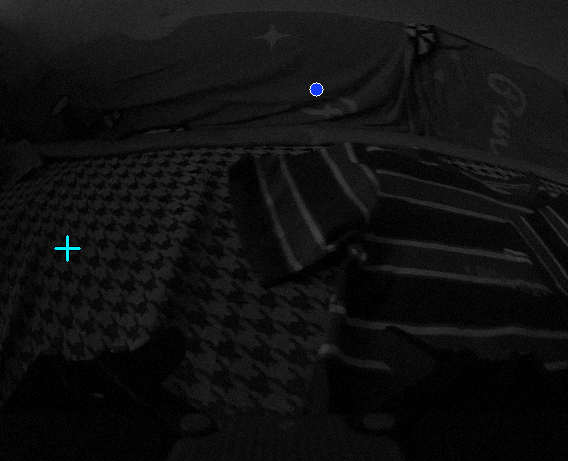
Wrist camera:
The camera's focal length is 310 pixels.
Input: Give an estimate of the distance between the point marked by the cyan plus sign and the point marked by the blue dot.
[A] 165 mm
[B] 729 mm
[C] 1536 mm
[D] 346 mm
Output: D
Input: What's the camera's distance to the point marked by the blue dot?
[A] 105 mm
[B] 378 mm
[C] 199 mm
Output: B
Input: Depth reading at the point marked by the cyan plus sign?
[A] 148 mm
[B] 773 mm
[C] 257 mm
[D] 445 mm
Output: C
